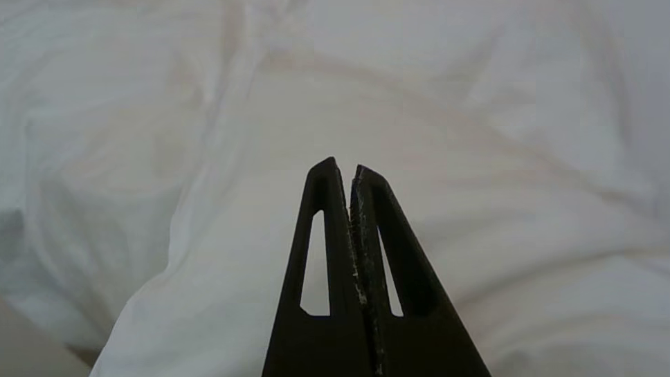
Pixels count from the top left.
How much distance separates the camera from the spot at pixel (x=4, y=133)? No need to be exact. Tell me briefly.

Looks like 45 centimetres.

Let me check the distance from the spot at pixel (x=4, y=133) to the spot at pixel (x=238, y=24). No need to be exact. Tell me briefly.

Best guess: 28 centimetres.

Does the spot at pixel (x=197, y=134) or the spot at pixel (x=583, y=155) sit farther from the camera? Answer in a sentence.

I think the spot at pixel (x=197, y=134).

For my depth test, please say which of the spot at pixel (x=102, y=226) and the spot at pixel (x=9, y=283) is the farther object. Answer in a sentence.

The spot at pixel (x=9, y=283) sits farther back.

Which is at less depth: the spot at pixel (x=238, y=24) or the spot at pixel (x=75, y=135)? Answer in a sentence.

The spot at pixel (x=75, y=135) is closer.

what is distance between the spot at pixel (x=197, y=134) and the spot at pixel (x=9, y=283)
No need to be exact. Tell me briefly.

roughly 28 centimetres

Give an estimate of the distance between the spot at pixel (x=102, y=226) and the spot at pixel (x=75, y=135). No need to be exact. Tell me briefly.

~12 centimetres

